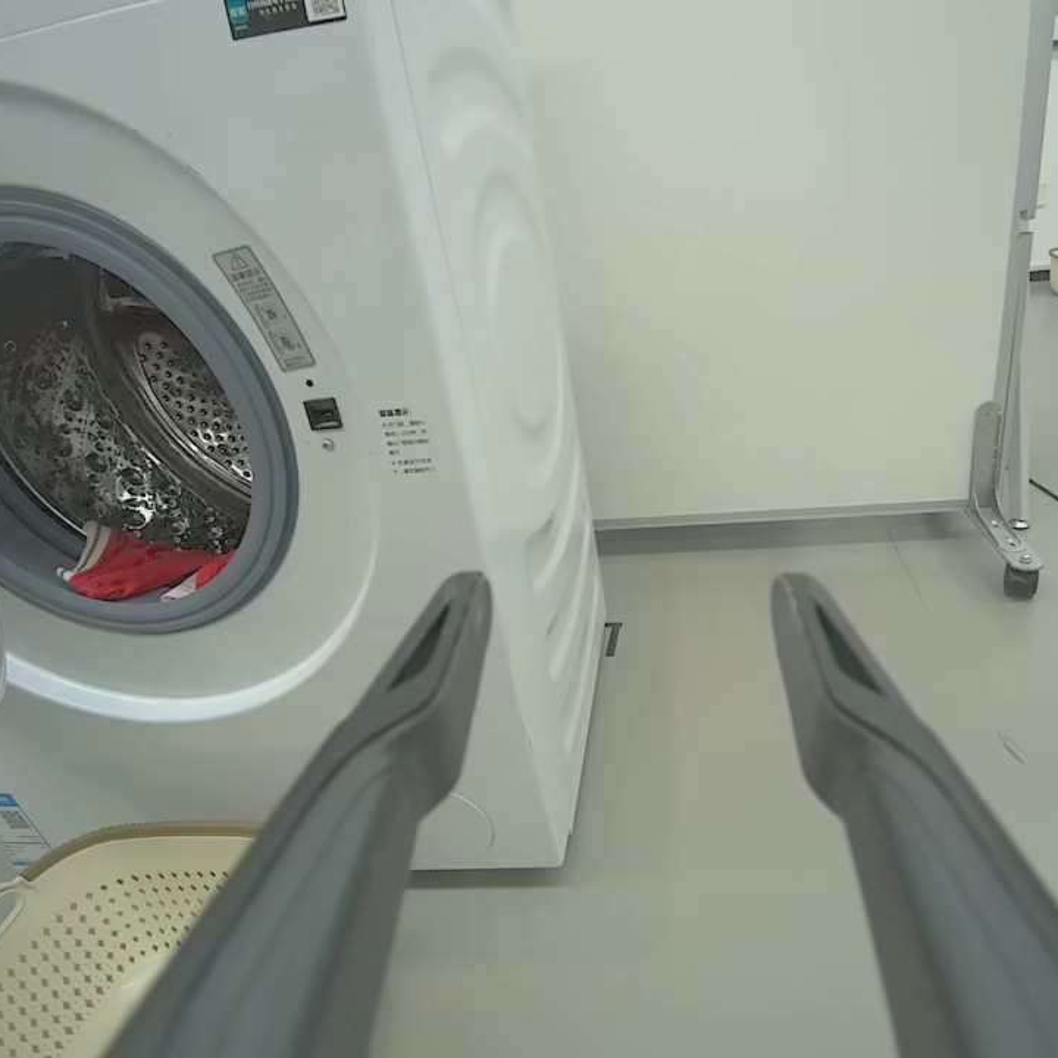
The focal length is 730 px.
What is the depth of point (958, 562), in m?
1.092
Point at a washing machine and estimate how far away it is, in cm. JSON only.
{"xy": [143, 229], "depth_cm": 42.1}
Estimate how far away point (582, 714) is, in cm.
79.4
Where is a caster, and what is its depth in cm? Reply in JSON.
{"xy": [1019, 578], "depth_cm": 97.1}
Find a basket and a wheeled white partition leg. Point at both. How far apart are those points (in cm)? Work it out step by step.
Basket: pixel (110, 894), depth ≈ 59.6 cm
Wheeled white partition leg: pixel (986, 457), depth ≈ 105.0 cm
Gap across the image ≈ 106.2 cm
Depth gap = 105.0 - 59.6 = 45.4 cm
Straight-line distance = √(gap across the image² + depth gap²) = √(106.2² + 45.4²) = 115.5 cm
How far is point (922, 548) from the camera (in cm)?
113.5
